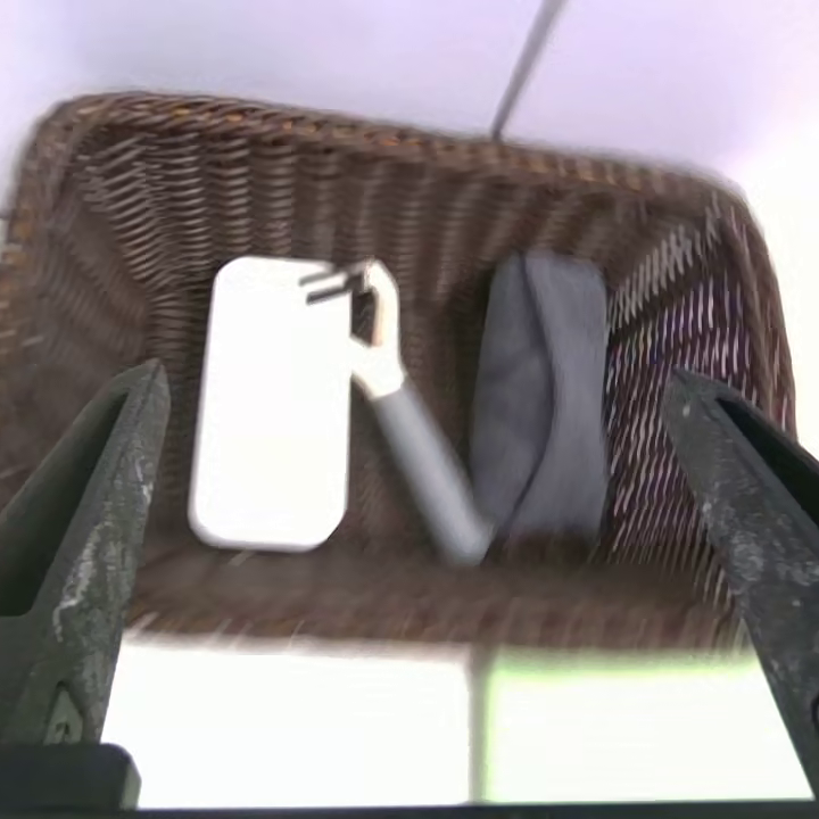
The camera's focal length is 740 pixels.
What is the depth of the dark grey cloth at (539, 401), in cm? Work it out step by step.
Physical size: about 12.3 cm
Opposite edges: (539, 253), (539, 532)
Size in the image = 532 - 253 = 279 px
Depth = focal length * physical size / size in the image = 740 * 12.3 / 279 = 32.6 cm
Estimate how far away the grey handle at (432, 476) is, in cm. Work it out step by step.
Physical size: about 2.5 cm
Opposite edges: (410, 488), (460, 463)
Size in the image = sqrt((460 - 410)^2 + (488 - 463)^2) = 56 px
Depth = focal length * physical size / size in the image = 740 * 2.5 / 56 = 33.0 cm
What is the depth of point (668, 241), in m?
0.330
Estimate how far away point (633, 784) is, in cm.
32.3
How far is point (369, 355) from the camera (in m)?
0.342
